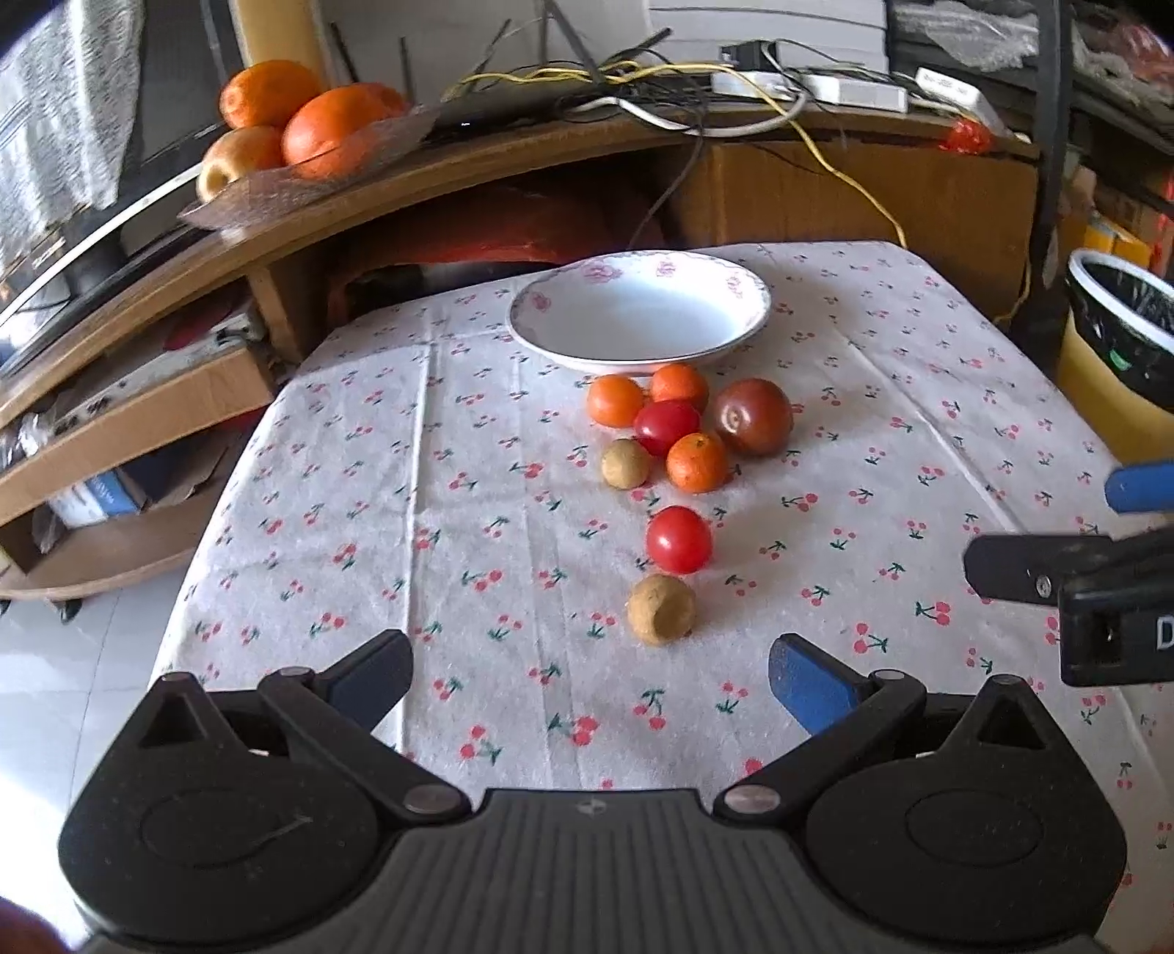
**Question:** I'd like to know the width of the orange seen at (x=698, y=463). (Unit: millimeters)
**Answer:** about 33 millimeters

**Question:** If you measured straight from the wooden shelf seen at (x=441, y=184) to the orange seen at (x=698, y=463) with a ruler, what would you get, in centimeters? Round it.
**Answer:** about 29 centimeters

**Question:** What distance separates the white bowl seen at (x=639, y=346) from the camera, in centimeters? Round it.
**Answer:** about 37 centimeters

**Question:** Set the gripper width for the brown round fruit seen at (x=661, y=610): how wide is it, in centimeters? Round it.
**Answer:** about 3 centimeters

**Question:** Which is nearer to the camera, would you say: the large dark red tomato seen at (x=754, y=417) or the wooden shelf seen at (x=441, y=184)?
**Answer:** the large dark red tomato

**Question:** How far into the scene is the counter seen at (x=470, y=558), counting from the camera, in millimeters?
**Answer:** about 259 millimeters

